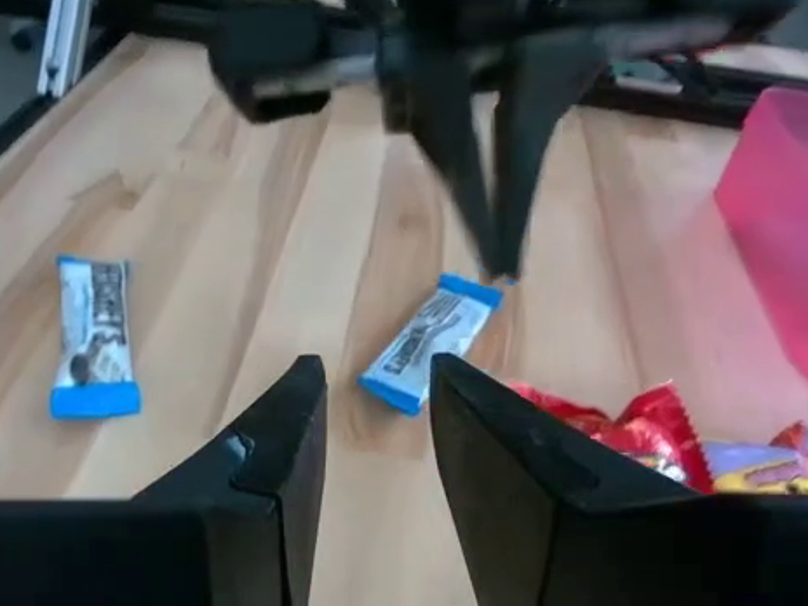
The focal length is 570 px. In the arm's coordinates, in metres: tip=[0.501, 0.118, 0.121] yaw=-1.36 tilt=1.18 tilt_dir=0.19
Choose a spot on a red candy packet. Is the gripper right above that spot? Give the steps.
Red candy packet: pixel (650, 432)
Where the gripper would land: (344, 601)
Error right in the picture ~ 0.122 m
Error up in the picture ~ 0.057 m
Picture right, in the arm's axes = (cos(yaw), sin(yaw)) = (cos(-1.36), sin(-1.36)) = (0.209, -0.978)
Picture up, in the arm's axes = (-sin(yaw), cos(yaw)) = (0.978, 0.209)
Move = error right * picture right + error up * picture up = 0.122 * (0.209, -0.978) + 0.057 * (0.978, 0.209) = (0.081, -0.107) m
Goal = tip + move = (0.501, 0.118) + (0.081, -0.107) = (0.582, 0.011) m
Length of the move = sqrt(0.081**2 + (-0.107)**2) = 0.134 m
Lined up (within 0.02 m)? 0.134 >= 0.02, so no
